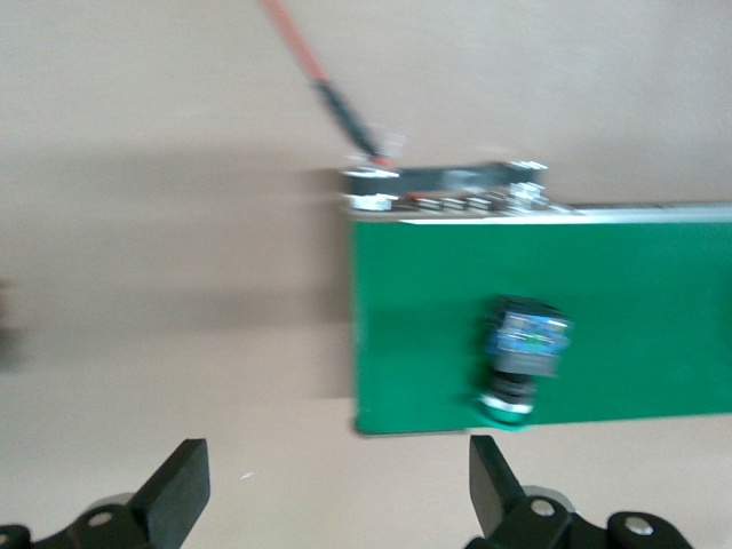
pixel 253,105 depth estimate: 280mm.
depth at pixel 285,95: 279mm.
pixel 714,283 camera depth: 278mm.
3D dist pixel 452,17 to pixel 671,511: 526mm.
